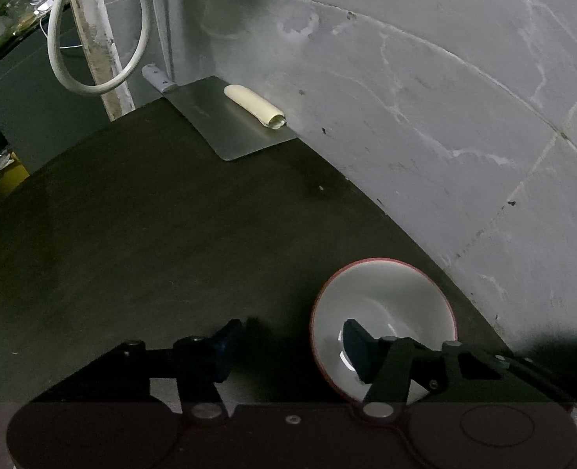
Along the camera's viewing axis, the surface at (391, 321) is 7 in out.
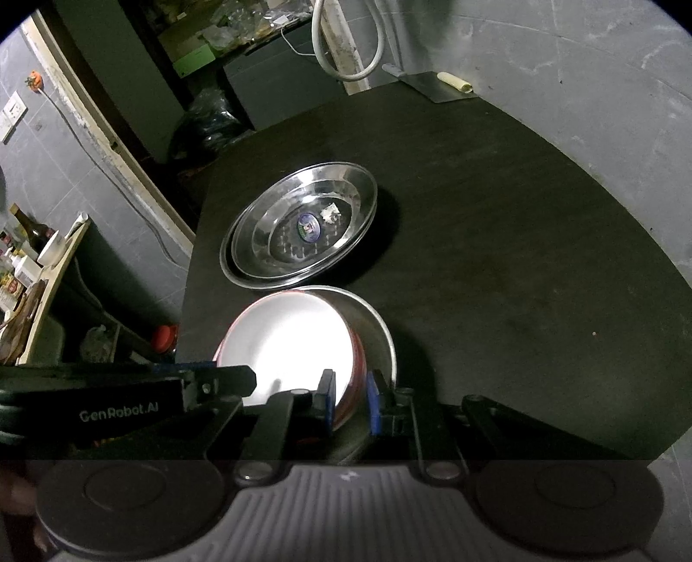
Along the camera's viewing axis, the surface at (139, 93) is 49 in out.
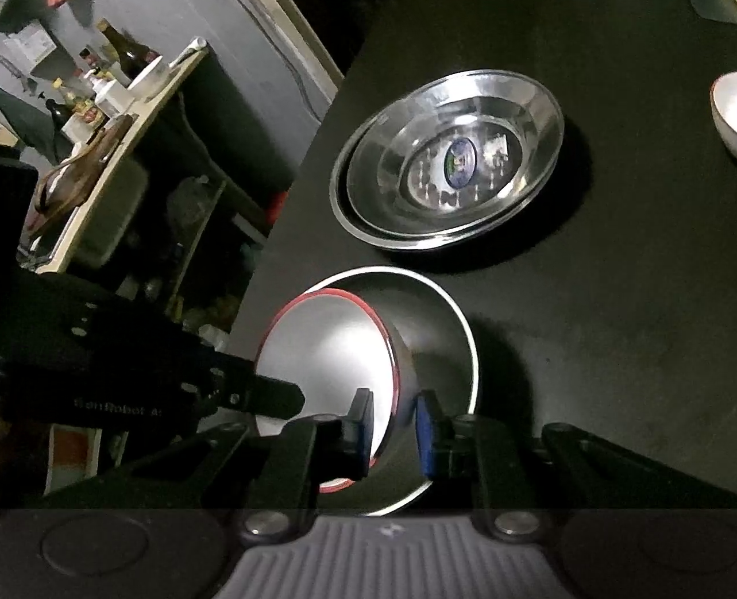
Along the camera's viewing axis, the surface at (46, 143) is 39 in out.
